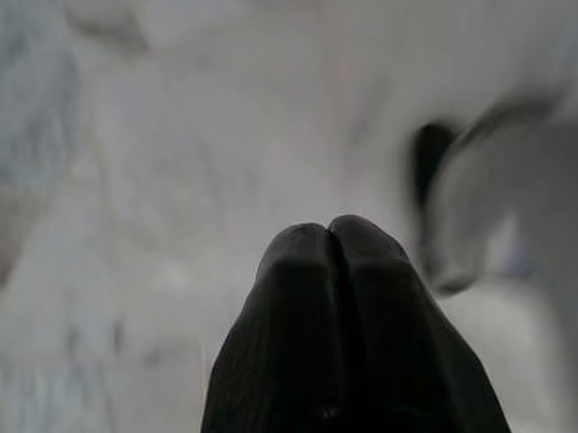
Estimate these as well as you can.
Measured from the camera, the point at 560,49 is 59.0 cm away.
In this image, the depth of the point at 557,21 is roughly 58.7 cm.
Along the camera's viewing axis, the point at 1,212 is 77.3 cm out.
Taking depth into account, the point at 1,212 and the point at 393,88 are 58.2 cm apart.
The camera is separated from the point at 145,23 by 66.6 cm.
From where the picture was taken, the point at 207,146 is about 67.8 cm away.
